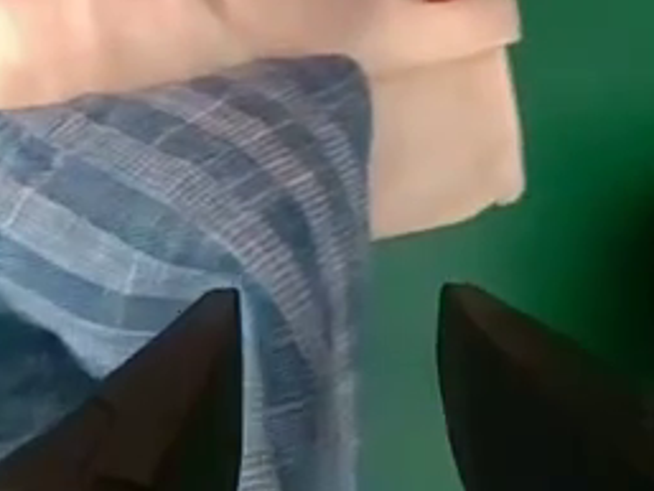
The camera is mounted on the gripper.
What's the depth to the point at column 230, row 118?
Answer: About 13.7 centimetres.
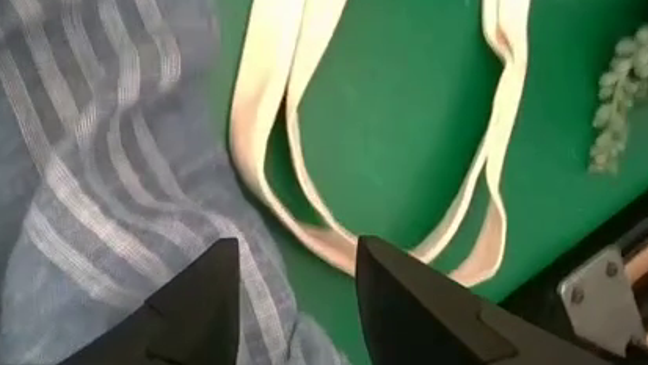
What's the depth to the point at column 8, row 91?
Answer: About 18.3 centimetres.
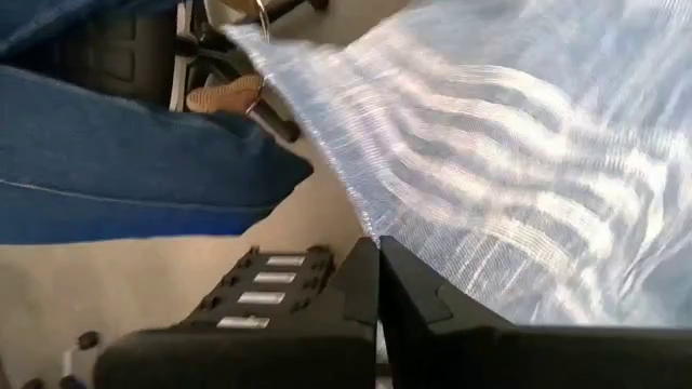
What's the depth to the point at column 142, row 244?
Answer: About 140.5 centimetres.
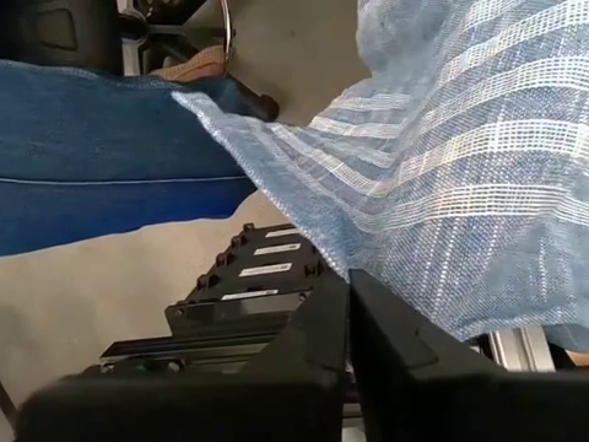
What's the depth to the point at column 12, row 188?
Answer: About 38.0 centimetres.
